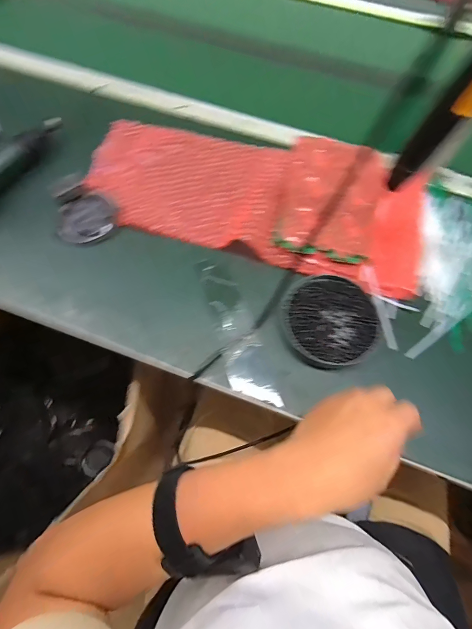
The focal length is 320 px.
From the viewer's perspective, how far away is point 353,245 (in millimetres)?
421

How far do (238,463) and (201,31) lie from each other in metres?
0.816

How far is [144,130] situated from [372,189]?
36.9 centimetres

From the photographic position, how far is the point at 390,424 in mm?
254

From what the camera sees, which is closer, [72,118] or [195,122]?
[195,122]

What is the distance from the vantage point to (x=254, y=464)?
26.0 cm

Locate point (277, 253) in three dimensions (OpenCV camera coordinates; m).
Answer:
(0.054, -0.080, 0.421)

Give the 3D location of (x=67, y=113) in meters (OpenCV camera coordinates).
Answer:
(-0.330, -0.393, 0.627)

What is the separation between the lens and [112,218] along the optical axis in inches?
17.37

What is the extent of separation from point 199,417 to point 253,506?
30.5 cm

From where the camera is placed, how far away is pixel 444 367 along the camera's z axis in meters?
0.432

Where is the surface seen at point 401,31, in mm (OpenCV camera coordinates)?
(360, -617, 700)

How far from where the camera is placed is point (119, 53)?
668mm

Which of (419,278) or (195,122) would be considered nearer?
(419,278)

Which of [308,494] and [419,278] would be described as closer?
[308,494]

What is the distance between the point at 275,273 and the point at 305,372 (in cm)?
13.5

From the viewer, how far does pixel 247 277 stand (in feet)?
1.380

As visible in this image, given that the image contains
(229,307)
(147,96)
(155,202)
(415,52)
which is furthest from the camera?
(415,52)

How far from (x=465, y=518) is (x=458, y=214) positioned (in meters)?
0.548

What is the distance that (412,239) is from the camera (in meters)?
0.432

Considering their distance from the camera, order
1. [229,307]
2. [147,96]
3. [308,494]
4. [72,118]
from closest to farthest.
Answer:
[308,494]
[229,307]
[147,96]
[72,118]

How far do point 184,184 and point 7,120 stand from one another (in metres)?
0.390

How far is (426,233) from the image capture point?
441mm
